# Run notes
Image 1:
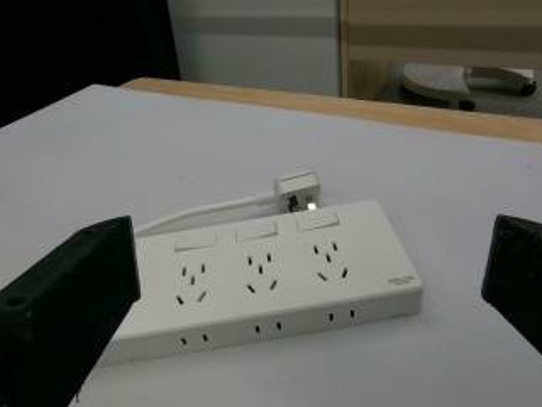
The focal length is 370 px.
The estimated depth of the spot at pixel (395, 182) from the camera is 327 mm.
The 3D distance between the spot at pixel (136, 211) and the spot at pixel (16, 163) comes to 229 mm.
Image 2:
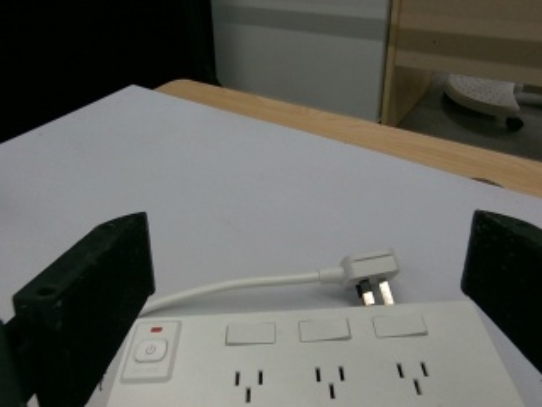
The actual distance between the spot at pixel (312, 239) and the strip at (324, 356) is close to 119 mm.
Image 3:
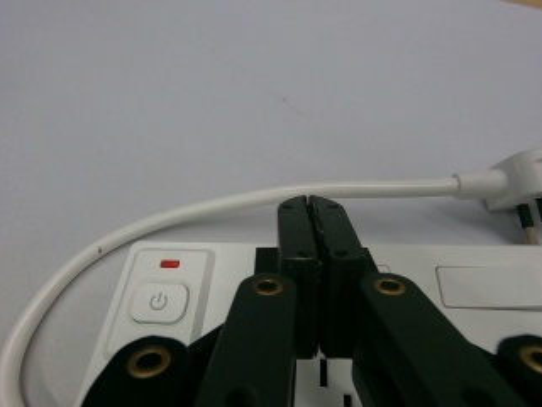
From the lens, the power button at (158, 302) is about 117 mm away.
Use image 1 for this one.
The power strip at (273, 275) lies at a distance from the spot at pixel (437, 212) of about 148 mm.
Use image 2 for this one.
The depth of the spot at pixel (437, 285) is 262 mm.
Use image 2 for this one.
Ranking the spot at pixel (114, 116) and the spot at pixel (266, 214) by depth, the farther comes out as the spot at pixel (114, 116).
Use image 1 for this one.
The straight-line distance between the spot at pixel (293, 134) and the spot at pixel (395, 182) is 139 mm.
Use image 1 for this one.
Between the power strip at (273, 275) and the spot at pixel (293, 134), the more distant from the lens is the spot at pixel (293, 134).
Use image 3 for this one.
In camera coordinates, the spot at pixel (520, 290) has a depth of 108 mm.
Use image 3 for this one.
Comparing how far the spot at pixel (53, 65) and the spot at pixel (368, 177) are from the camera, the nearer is the spot at pixel (368, 177).
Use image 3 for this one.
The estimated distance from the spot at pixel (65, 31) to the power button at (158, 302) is 286 mm.
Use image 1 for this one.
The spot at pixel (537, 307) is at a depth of 78 mm.
